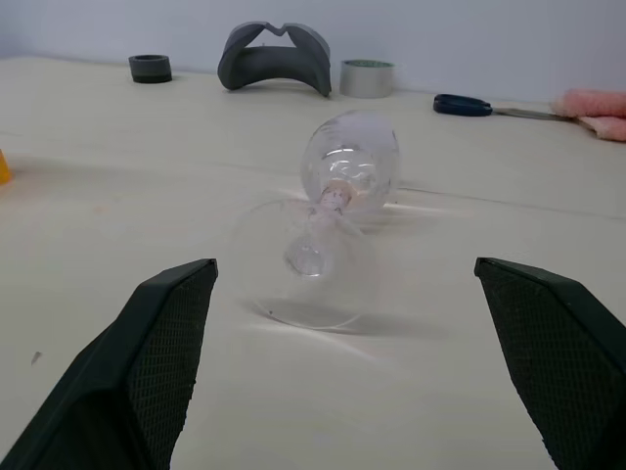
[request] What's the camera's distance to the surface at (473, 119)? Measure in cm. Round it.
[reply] Close to 52 cm.
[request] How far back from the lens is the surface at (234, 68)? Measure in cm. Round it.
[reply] That's 54 cm.
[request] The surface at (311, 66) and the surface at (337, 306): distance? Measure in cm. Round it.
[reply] It comes to 43 cm.
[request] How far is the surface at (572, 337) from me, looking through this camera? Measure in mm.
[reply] 67 mm from the camera.
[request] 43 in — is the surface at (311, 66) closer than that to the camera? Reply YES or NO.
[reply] YES.
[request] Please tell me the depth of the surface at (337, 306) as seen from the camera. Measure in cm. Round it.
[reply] Its depth is about 20 cm.
